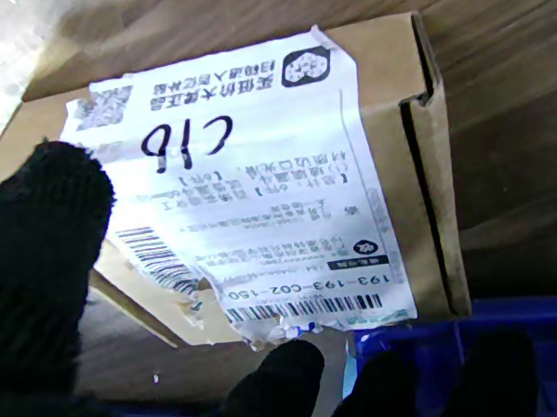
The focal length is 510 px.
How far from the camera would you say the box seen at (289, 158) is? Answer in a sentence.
The distance from the camera to the box seen at (289, 158) is 105 mm.
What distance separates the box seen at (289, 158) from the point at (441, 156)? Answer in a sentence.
The estimated distance from the point at (441, 156) to the box seen at (289, 158) is 32 mm.
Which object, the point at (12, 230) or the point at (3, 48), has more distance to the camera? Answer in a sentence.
Between the point at (12, 230) and the point at (3, 48), the object deeper in the scene is the point at (3, 48).
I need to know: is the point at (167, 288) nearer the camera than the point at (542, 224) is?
Yep.
